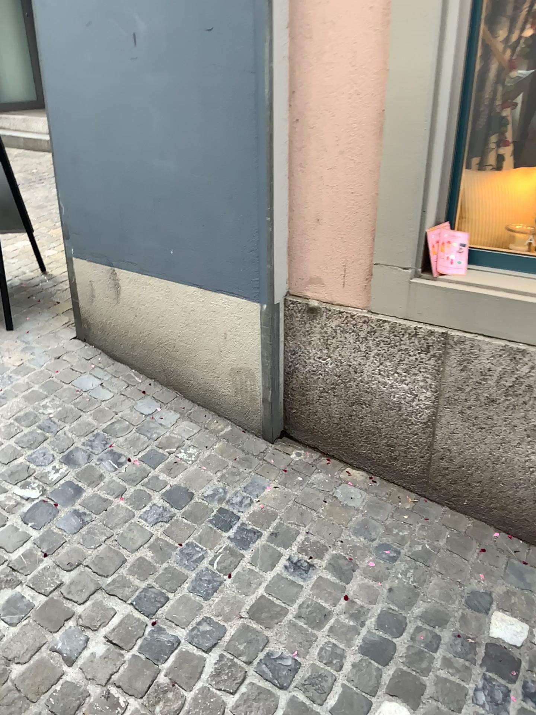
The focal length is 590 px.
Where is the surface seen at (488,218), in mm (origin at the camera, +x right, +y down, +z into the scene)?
(753, -448, 2014)

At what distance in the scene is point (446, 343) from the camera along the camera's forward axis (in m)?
1.94

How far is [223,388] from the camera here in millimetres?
2459

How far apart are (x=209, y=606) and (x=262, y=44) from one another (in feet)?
5.56

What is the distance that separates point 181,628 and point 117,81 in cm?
187

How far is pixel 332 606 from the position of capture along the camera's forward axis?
1757 mm

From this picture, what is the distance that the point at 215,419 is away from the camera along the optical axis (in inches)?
98.5

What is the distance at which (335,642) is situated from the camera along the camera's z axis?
5.42 feet

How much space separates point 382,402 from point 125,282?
1206 mm

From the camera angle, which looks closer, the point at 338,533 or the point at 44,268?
the point at 338,533

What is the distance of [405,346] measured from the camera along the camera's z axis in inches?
79.6

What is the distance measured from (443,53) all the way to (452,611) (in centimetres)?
163

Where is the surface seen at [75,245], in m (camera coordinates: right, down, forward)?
(-0.86, -0.46, 2.65)

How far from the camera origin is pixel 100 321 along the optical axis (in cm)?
277

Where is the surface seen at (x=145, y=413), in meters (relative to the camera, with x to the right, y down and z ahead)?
(-0.51, 0.27, 2.49)

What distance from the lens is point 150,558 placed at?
73.5 inches

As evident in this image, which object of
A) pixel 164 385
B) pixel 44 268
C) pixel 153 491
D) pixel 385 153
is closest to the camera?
pixel 385 153

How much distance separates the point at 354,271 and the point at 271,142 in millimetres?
511

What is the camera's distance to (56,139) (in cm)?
249

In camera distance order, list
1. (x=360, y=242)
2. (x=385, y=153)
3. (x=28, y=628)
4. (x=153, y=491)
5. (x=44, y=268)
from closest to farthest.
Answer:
(x=28, y=628) → (x=385, y=153) → (x=360, y=242) → (x=153, y=491) → (x=44, y=268)

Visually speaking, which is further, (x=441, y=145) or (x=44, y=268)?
(x=44, y=268)

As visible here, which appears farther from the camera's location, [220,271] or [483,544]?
[220,271]

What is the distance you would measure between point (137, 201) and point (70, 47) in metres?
0.62
